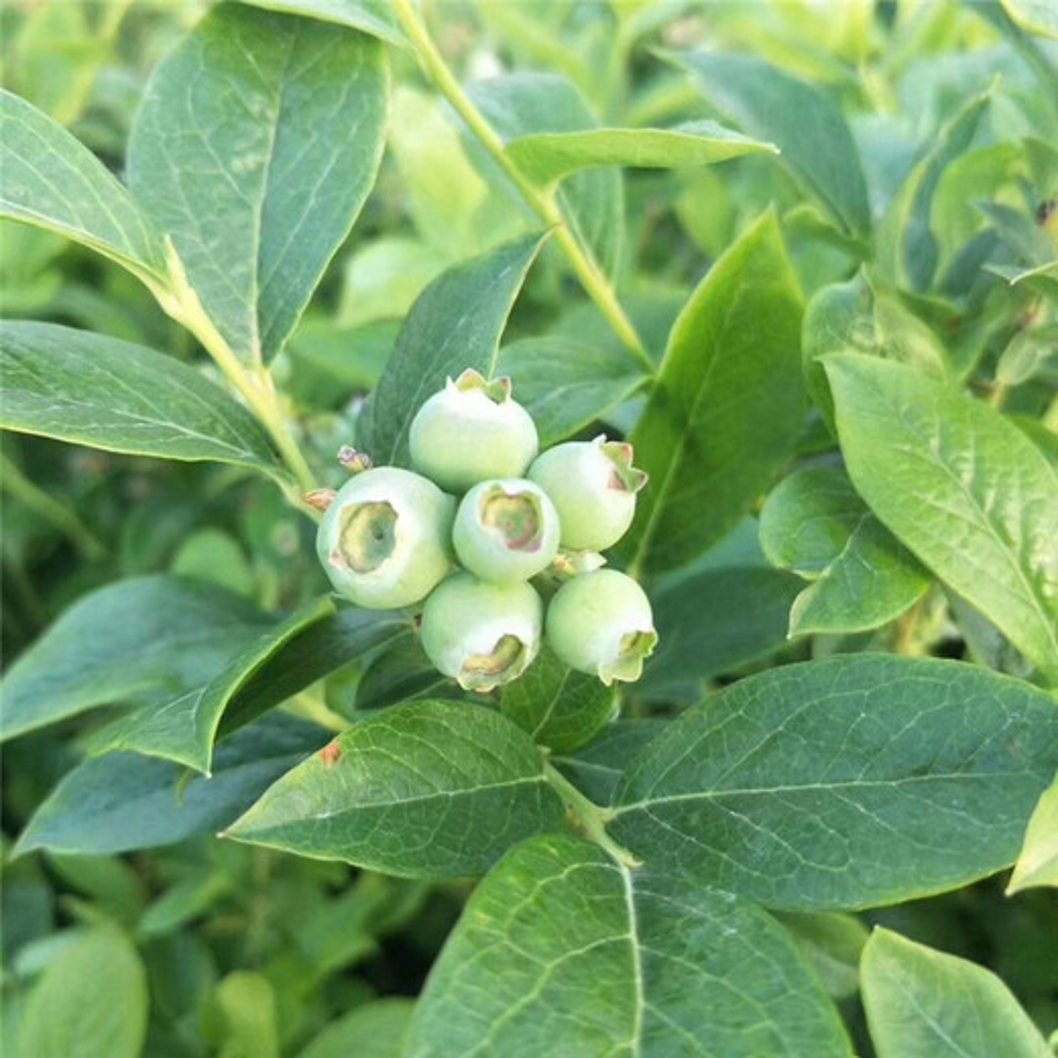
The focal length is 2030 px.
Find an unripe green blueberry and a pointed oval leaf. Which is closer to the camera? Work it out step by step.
Unripe green blueberry: pixel (387, 538), depth ≈ 16.6 cm
Pointed oval leaf: pixel (721, 401), depth ≈ 20.9 cm
Depths: 16.6 < 20.9
Closer: unripe green blueberry
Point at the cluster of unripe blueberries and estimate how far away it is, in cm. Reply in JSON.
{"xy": [493, 542], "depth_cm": 16.1}
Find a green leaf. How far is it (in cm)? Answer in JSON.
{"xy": [617, 967], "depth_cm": 15.6}
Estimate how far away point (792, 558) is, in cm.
18.2
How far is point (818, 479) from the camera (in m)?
0.19
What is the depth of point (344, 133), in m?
0.21
